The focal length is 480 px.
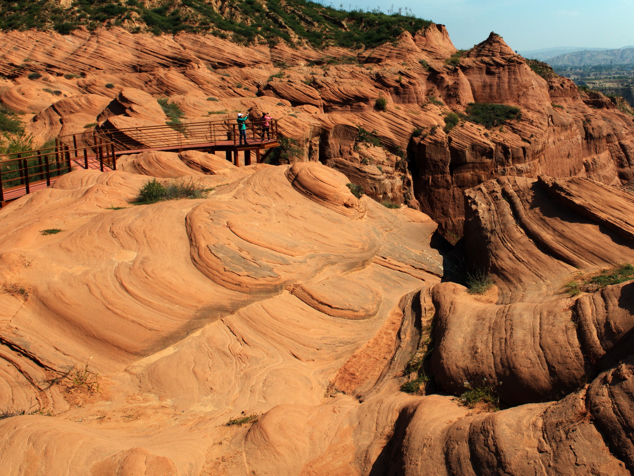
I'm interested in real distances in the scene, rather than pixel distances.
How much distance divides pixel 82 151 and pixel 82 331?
14.9 meters

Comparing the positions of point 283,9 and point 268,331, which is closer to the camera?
point 268,331

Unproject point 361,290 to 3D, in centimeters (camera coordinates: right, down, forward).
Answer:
(106, 124, 1145)

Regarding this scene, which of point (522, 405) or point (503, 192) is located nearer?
point (522, 405)

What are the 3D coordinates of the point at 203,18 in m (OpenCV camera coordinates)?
(-8.64, -16.89, 38.22)

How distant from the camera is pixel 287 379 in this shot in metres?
8.46

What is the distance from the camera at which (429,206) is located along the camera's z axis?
25.2 metres

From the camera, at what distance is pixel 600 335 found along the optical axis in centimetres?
653

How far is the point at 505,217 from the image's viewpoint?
13297 mm

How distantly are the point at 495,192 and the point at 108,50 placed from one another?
1124 inches

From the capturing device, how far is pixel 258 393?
26.5 ft

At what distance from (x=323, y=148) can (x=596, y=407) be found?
2038 cm

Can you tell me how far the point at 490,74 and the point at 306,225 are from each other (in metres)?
24.0

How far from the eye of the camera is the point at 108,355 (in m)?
8.26

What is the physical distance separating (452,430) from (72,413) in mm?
5267

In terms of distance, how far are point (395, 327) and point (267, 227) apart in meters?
3.93

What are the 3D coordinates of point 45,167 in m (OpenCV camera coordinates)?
(-8.48, -2.22, 16.05)

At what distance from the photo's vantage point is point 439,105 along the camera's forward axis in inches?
1136

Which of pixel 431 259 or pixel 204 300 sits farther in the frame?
pixel 431 259

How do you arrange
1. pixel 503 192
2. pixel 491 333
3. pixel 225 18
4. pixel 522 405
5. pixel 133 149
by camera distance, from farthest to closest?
pixel 225 18, pixel 133 149, pixel 503 192, pixel 491 333, pixel 522 405

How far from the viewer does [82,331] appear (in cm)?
833

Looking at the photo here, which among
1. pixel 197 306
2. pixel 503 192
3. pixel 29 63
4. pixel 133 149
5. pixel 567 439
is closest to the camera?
pixel 567 439

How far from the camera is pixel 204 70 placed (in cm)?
3037
